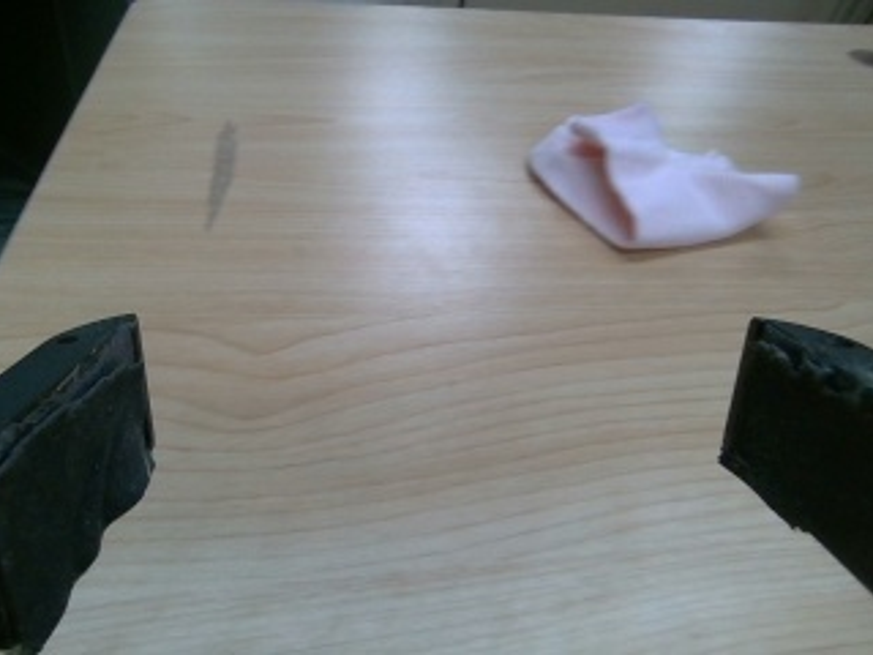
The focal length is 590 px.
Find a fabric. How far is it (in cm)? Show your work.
Position in the image: (658, 197)
Edges: (548, 136), (742, 228)
Size in pixels = √((742 - 548)² + (228 - 136)²) = 215 px
Actual size ≈ 9.2 cm
Distance = focal length × actual size / size in pixels = 590 × 9.2 / 215 = 25.2 cm
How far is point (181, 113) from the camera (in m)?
0.294
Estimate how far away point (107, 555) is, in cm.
13.7
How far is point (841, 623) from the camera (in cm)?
13.9
